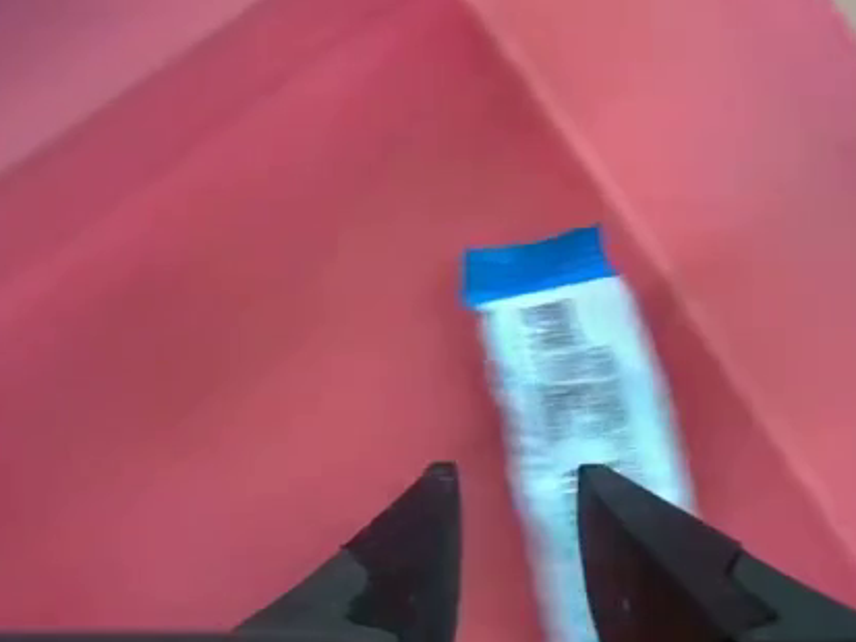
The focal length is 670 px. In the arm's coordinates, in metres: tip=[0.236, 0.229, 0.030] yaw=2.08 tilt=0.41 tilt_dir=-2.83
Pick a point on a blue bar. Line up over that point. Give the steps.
Blue bar: pixel (568, 440)
Going straight down, the gripper lands at: (494, 473)
Gap right in the picture ≈ 0.012 m
Gap up in the picture ≈ 0.008 m
Picture right, in the arm's axes = (cos(yaw), sin(yaw)) = (cos(2.08), sin(2.08)) = (-0.487, 0.873)
Picture up, in the arm's axes = (-sin(yaw), cos(yaw)) = (-0.873, -0.487)
Move = gap right · picture right + gap up · picture up = 0.012 · (-0.487, 0.873) + 0.008 · (-0.873, -0.487) = (-0.013, 0.007) m
Target = tip + move = (0.236, 0.229) + (-0.013, 0.007) = (0.223, 0.236) m
Length of the move = √((-0.013)² + 0.007²) = 0.015 m
Lined up already (within 0.02 m)? 0.015 < 0.02, so yes
